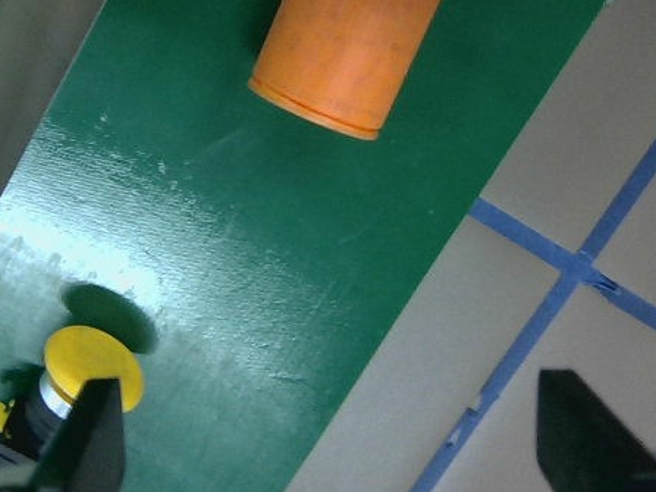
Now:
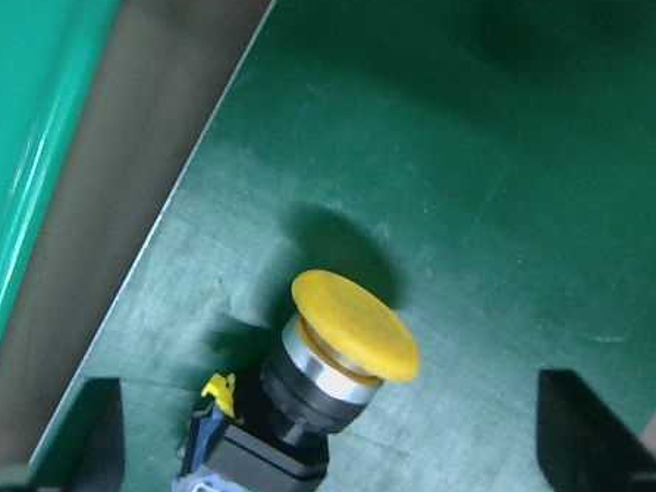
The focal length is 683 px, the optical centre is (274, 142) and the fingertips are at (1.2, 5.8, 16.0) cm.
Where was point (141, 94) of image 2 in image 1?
[9, 89]
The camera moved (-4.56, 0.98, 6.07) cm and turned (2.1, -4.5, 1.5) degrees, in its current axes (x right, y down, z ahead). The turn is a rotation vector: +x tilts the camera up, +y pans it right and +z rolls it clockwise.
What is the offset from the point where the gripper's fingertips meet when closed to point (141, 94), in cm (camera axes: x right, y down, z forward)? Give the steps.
Same point in image 1: (9, 89)
Lens distortion: small
With the camera's turn undone = (9, 89) rotated by (-2.1, 4.5, -1.5) degrees = (69, 121)
Parallax in x = 69 − 141 = -72 px
Pixels from centre = 69 − 274 = -205 px
Depth = (focal length × move right − pixels from centre × move ahead) / parallax = (683 × (-4.56) − (-205) × 6.07) / (-72) = (-3114.48 − (-1244.35)) / (-72) = -1870.13 / (-72) = 26.0 cm
Right of the camera = (x − centre x) × depth / focal length = (141 − 274) × 26.0 / 683 = -5.1 cm
Down from the camera = (y − centre y) × depth / focal length = (94 − 142) × 26.0 / 683 = -1.8 cm
From the fingertips = (right, down, depth) − fingertips = (-5.1, -1.8, 26.0) − (1.2, 5.8, 16.0) = (-6.3, -7.6, 10.0) cm
Is that point where the fingertips would close? no
